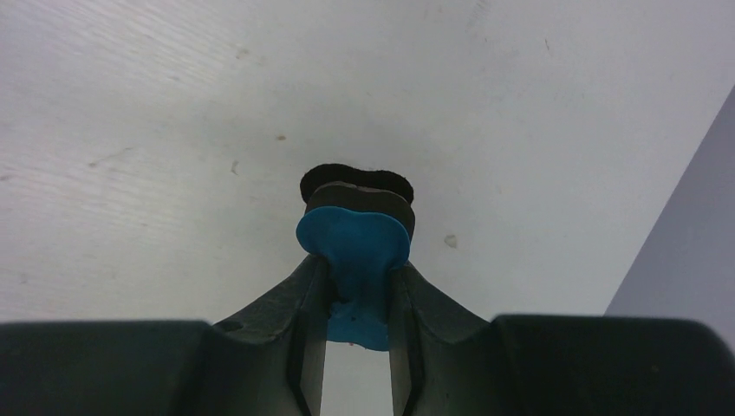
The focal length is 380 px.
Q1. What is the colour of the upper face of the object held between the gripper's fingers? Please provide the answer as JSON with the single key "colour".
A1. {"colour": "blue"}

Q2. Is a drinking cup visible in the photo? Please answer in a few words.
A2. No, there is no cup.

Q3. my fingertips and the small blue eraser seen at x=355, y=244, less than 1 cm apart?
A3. No.

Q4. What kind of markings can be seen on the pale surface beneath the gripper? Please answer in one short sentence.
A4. The surface bears small, scattered dark specks and smudges.

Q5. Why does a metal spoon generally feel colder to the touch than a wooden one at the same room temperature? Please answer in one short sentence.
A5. Metal conducts heat away from the skin more quickly than wood does.

